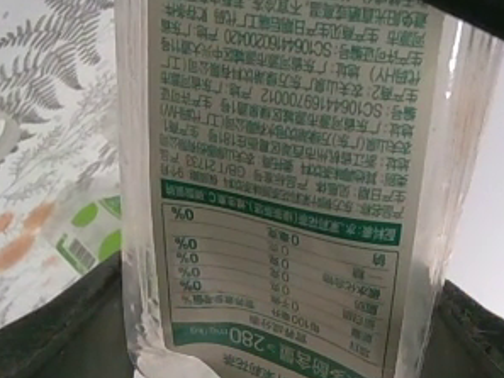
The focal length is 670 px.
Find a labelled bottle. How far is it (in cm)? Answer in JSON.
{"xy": [302, 107], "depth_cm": 9.2}
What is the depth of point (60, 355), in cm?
8.6
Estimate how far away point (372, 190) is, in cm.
9.5
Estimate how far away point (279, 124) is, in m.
0.093
